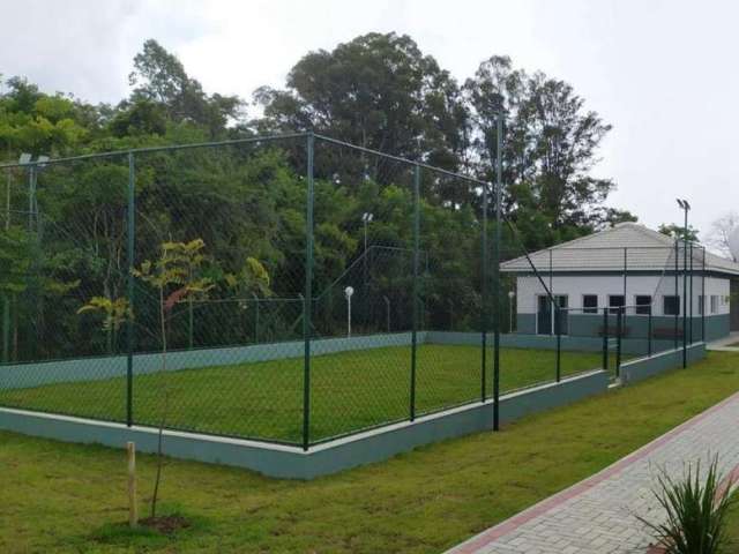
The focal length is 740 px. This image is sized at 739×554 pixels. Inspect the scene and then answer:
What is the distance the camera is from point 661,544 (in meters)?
4.26

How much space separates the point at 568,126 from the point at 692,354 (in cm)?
2976

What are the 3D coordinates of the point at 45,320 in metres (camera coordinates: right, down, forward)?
(-5.08, 0.68, 11.68)

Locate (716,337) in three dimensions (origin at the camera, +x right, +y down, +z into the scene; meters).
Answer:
(12.01, 2.10, 25.75)

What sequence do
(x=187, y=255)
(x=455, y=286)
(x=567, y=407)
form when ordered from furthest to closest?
(x=455, y=286)
(x=567, y=407)
(x=187, y=255)

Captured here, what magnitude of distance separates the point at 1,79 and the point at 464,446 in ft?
51.3

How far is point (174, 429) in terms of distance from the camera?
7129 mm

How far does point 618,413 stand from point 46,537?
7656 mm

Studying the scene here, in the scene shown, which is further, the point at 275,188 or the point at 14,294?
the point at 275,188

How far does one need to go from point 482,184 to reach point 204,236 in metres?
7.67

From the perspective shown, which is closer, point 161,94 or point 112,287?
point 112,287

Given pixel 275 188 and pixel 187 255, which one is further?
pixel 275 188

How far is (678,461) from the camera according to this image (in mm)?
7129

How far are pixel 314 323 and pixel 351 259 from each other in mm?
3419

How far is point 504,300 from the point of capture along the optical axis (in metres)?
22.0

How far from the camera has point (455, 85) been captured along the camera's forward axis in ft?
140

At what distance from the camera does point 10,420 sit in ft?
26.5

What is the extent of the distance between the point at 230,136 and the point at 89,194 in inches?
675

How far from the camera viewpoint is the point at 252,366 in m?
14.6

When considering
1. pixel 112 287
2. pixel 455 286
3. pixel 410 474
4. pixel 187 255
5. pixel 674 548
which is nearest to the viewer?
pixel 674 548

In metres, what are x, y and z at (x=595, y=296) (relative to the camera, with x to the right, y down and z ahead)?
(7.34, 0.62, 24.19)

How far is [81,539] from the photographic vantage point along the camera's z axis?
184 inches

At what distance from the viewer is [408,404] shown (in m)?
10.2
